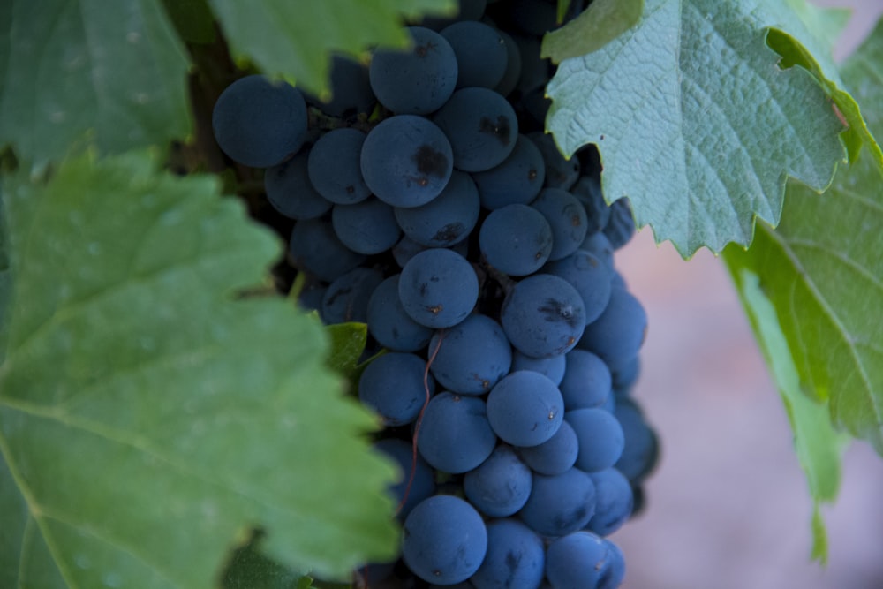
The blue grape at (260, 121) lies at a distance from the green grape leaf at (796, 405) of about 12.1 centimetres.
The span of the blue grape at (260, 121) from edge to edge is 1.4 centimetres.
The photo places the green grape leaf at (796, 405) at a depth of 24.1 centimetres.
